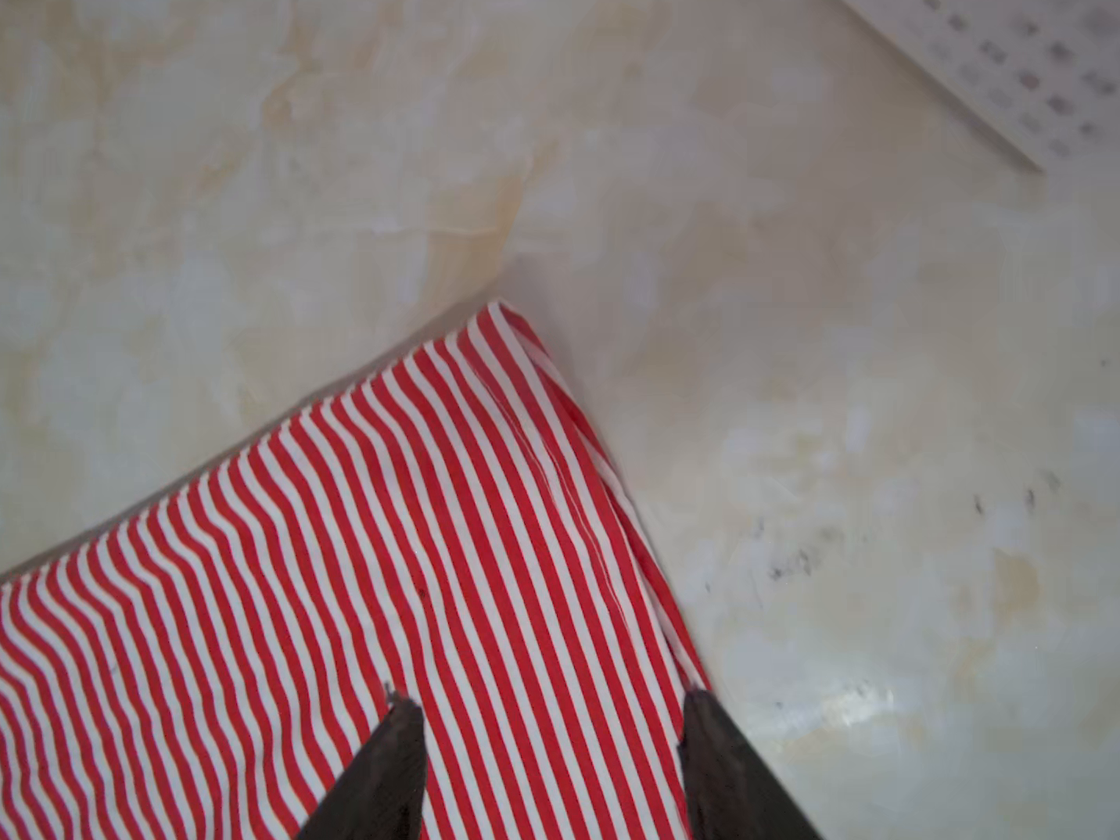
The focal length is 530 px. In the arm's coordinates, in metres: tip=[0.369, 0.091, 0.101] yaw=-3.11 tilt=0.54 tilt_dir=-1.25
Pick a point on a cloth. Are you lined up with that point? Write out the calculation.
Cloth: at (89, 744)
Spot straight below the gripper: (589, 593)
Error right in the picture: about -0.198 m
Error up in the picture: about -0.062 m
Picture right, in the arm's axes = (cos(yaw), sin(yaw)) = (cos(-3.11), sin(-3.11)) = (-1.000, -0.032)
Picture up, in the arm's axes = (-sin(yaw), cos(yaw)) = (0.032, -1.000)
Move = error right * picture right + error up * picture up = -0.198 * (-1.000, -0.032) + (-0.062) * (0.032, -1.000) = (0.196, 0.068) m
New position = tip + move = (0.369, 0.091) + (0.196, 0.068) = (0.565, 0.159) m
Length of the move = sqrt(0.196^2 + 0.068^2) = 0.207 m
Lined up (within 0.02 m)? 0.207 >= 0.02, so no
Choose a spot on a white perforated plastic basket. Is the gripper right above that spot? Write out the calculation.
White perforated plastic basket: at (1096, 66)
Spot straight below the gripper: (589, 593)
Error right in the picture: about 0.160 m
Error up in the picture: about 0.158 m
Picture right, in the arm's axes = (cos(yaw), sin(yaw)) = (cos(-3.11), sin(-3.11)) = (-1.000, -0.032)
Picture up, in the arm's axes = (-sin(yaw), cos(yaw)) = (0.032, -1.000)
Move = error right * picture right + error up * picture up = 0.160 * (-1.000, -0.032) + 0.158 * (0.032, -1.000) = (-0.155, -0.163) m
New position = tip + move = (0.369, 0.091) + (-0.155, -0.163) = (0.214, -0.072) m
Length of the move = sqrt((-0.155)^2 + (-0.163)^2) = 0.225 m
Lined up (within 0.02 m)? 0.225 >= 0.02, so no
